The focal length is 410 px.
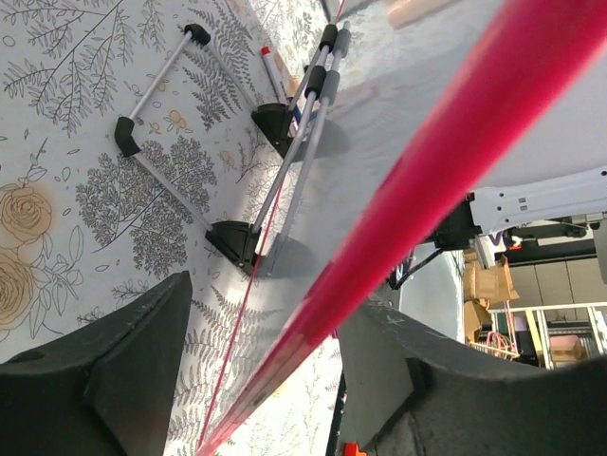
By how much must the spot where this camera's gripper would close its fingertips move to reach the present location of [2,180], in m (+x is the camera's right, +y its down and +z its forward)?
(-0.133, -0.044, 0.039)

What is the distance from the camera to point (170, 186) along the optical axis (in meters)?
0.28

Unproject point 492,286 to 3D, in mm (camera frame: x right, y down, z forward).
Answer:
(1527, 476, 3447)

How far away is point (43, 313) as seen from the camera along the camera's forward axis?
19.3 centimetres

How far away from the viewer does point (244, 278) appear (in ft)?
1.12

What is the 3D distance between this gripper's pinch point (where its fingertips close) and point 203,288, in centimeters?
16.1

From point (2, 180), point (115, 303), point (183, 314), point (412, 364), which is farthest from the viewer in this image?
point (115, 303)

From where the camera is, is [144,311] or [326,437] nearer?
[144,311]

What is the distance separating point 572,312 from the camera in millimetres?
4225

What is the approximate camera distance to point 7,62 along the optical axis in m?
0.20

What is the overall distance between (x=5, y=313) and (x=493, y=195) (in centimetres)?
57.8

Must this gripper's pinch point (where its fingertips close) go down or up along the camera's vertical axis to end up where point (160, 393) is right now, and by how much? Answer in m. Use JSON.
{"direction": "down", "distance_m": 0.025}

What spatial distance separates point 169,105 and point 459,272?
1.10 metres

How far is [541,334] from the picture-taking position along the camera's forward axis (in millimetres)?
4112

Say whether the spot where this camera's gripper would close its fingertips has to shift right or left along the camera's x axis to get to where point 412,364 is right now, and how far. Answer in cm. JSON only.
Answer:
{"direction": "right", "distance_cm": 3.5}

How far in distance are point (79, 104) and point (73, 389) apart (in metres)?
0.22

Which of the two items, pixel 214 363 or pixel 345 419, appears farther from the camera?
pixel 345 419

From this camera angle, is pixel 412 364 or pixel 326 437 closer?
pixel 412 364

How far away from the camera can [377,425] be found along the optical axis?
9.5cm

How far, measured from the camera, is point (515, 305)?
177.74 inches

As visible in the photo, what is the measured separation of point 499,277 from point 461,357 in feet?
12.26

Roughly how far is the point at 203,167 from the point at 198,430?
0.19 m

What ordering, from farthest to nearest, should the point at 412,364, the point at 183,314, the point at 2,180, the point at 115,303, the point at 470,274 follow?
the point at 470,274 → the point at 115,303 → the point at 2,180 → the point at 183,314 → the point at 412,364

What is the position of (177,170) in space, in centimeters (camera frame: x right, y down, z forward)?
(-9.4, -4.3, 29.7)

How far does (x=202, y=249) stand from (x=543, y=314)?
4.78 m

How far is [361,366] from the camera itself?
4.37 inches

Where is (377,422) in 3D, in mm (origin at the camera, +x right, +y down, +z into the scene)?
(17, 45, 95)
